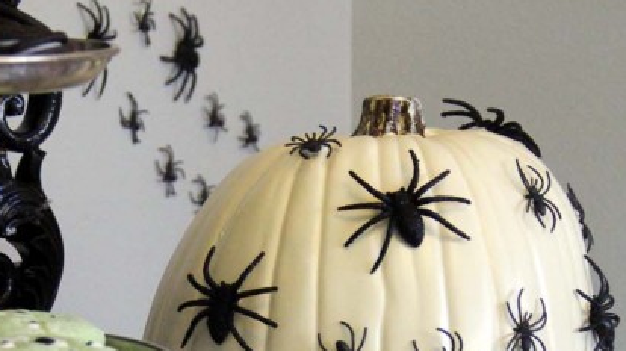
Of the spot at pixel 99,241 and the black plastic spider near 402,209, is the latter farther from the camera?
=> no
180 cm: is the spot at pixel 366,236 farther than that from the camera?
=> no
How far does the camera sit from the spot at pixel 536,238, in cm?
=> Somewhere near 148.8 cm.
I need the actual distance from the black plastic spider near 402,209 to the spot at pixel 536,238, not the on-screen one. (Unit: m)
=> 0.088 m
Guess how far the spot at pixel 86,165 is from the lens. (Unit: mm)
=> Maybe 2050 mm.
